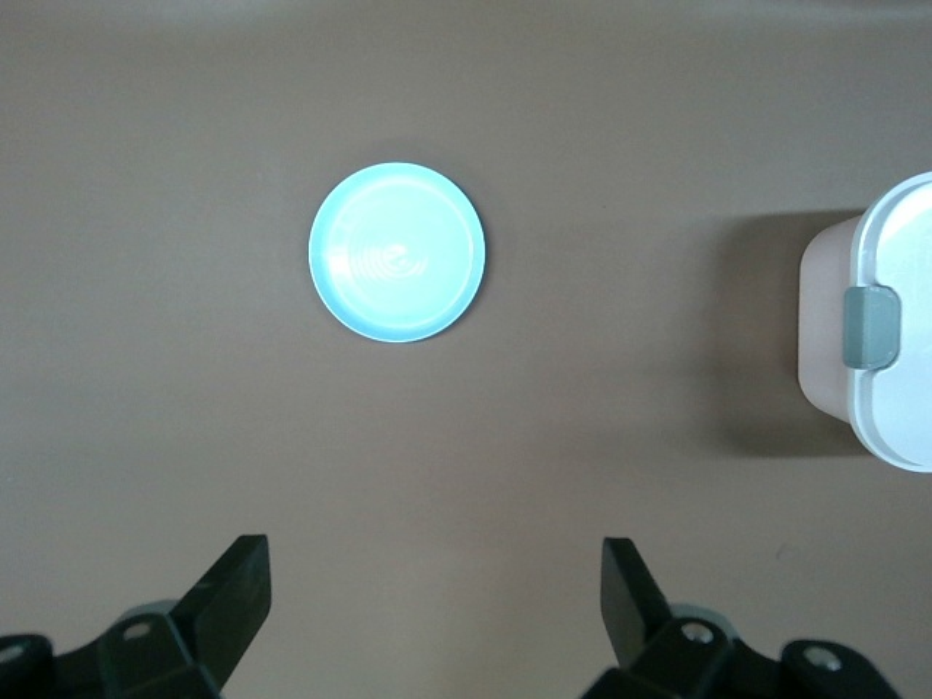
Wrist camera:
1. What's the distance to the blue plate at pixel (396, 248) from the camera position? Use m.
0.597 m
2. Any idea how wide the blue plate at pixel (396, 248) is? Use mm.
183 mm
